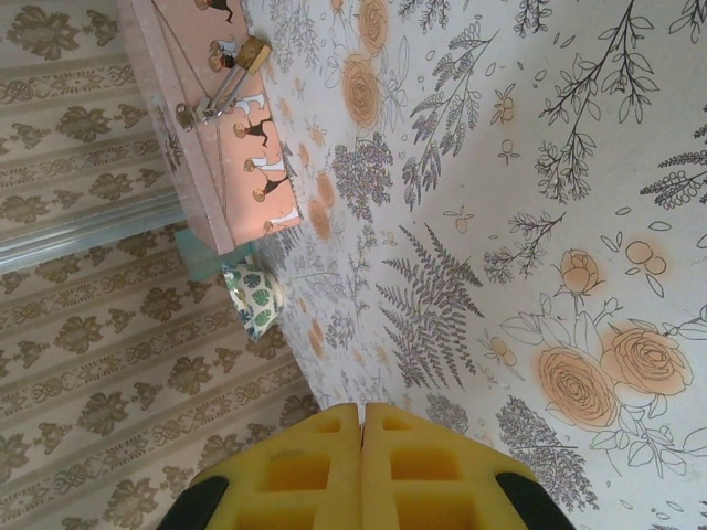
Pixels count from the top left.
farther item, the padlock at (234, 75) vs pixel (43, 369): pixel (43, 369)
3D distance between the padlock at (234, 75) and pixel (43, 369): 23 in
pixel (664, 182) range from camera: 5 in
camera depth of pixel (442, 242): 9 in
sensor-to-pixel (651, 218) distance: 5 in
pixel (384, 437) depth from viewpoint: 3 in
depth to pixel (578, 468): 8 in
